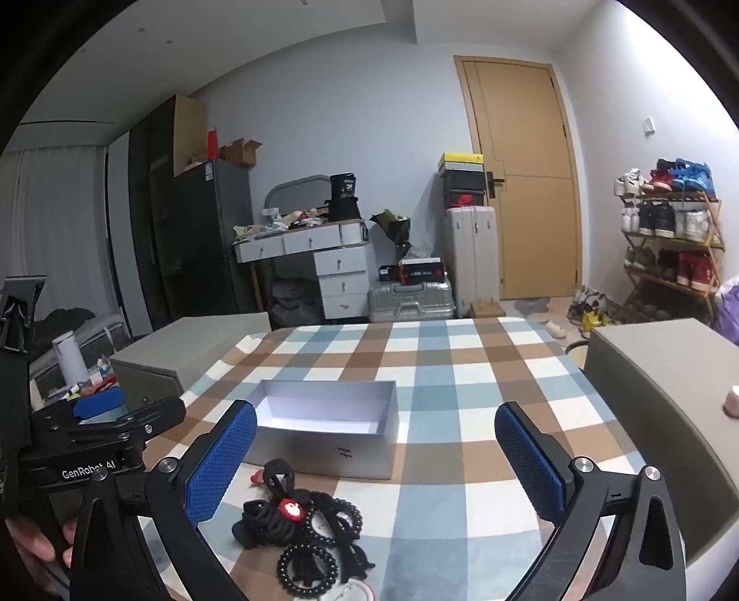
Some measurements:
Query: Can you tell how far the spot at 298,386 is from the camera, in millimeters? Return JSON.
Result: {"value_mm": 348}
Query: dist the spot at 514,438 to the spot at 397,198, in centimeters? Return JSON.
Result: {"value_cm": 217.1}
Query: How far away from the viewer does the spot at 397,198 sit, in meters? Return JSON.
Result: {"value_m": 2.027}
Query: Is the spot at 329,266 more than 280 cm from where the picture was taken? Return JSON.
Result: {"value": false}
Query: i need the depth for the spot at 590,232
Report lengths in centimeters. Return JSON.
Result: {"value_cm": 181.6}
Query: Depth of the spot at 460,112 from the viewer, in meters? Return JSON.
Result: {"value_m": 1.712}
